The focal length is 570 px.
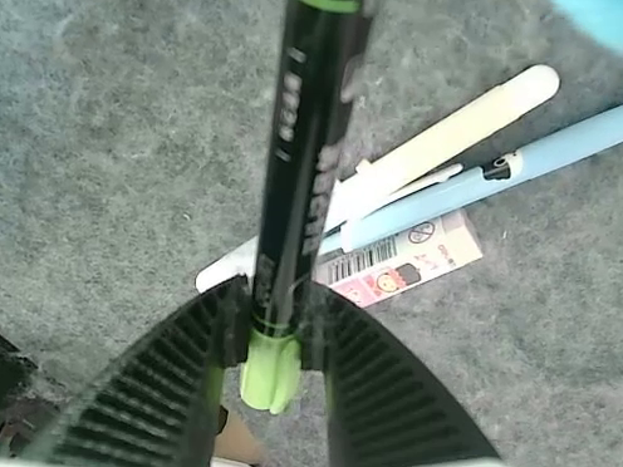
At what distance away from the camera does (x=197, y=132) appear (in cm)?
19.5

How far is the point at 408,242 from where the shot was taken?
0.688 ft

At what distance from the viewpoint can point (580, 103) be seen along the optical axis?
192mm

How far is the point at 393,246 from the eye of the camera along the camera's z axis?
0.212 metres

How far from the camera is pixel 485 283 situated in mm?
230

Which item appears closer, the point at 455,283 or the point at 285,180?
the point at 285,180

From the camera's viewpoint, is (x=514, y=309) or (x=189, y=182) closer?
(x=189, y=182)

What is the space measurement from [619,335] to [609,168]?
81 millimetres

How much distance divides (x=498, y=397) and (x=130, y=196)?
182 millimetres

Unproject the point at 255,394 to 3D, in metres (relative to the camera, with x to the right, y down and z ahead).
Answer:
(-0.013, 0.036, 0.129)

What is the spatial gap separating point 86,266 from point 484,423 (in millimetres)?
191

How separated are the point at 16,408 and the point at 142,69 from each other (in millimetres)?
170

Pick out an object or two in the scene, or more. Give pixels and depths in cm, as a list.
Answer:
- light blue pen (578, 147): 19.4 cm
- black marker (314, 133): 8.8 cm
- white pen (465, 127): 18.6 cm

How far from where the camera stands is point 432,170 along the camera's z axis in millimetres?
203

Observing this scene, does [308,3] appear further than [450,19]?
No

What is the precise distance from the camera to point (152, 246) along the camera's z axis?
0.220 metres

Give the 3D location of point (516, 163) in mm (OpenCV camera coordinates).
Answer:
(71, -24, 197)

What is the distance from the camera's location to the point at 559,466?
28.9 centimetres
